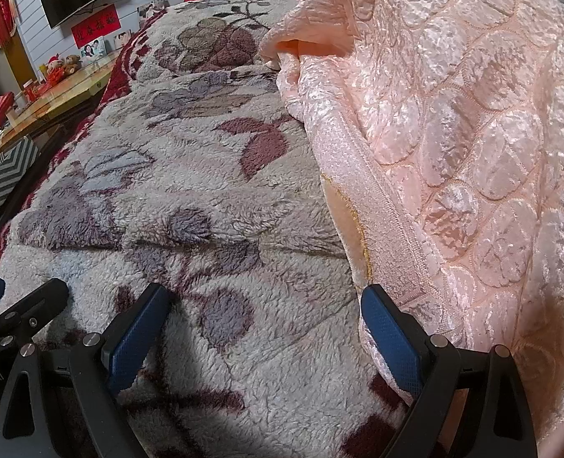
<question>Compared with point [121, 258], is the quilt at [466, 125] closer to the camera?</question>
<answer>yes</answer>
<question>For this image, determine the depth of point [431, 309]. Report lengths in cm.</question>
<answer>about 8.5 cm</answer>
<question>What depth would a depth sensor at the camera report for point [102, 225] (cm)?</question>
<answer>about 11.9 cm</answer>
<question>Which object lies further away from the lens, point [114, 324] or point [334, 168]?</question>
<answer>point [334, 168]</answer>
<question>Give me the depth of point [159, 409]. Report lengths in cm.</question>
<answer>about 7.4 cm</answer>
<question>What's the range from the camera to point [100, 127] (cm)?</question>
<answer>about 22.7 cm</answer>
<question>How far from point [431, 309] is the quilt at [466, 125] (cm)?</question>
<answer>about 7.5 cm</answer>
